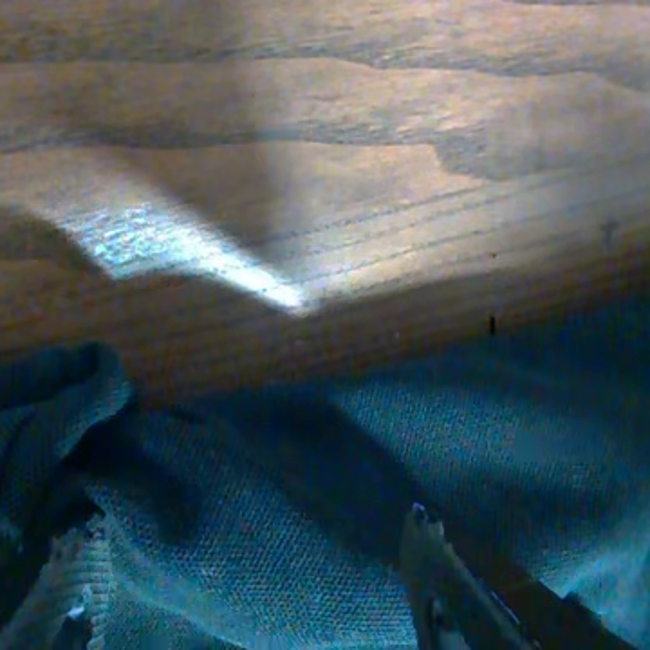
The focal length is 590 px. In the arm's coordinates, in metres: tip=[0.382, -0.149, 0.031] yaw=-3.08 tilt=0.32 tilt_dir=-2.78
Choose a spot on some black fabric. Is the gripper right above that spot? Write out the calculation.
Black fabric: at (609, 439)
Going straight down, the gripper lands at: (235, 492)
Error right in the picture ≈ 0.094 m
Error up in the picture ≈ -0.008 m, after correcting for the viewing angle (in raw pixels, the point is above the landing spot)
Picture right, in the arm's axes = (cos(yaw), sin(yaw)) = (cos(-3.08), sin(-3.08)) = (-0.998, -0.062)
Picture up, in the arm's axes = (-sin(yaw), cos(yaw)) = (0.062, -0.998)
Move = error right × picture right + error up × picture up = 0.094 × (-0.998, -0.062) + (-0.008) × (0.062, -0.998) = (-0.094, 0.002) m
Goal = tip + move = (0.382, -0.149) + (-0.094, 0.002) = (0.288, -0.147) m
Length of the move = √((-0.094)² + 0.002²) = 0.094 m
Lined up (within 0.02 m)? 0.094 ≥ 0.02, so no
